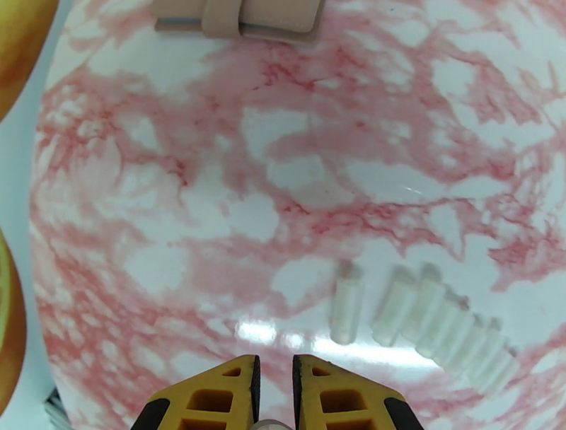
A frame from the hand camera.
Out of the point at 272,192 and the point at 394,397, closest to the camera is the point at 394,397.
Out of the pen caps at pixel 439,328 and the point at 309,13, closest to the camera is the point at 309,13.
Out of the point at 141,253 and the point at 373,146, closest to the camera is the point at 373,146.
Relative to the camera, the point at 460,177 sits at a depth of 14.2 cm.
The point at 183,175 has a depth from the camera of 16.4 cm.
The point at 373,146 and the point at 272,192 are 5.9 cm apart.
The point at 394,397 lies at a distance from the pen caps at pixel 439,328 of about 12.2 cm.
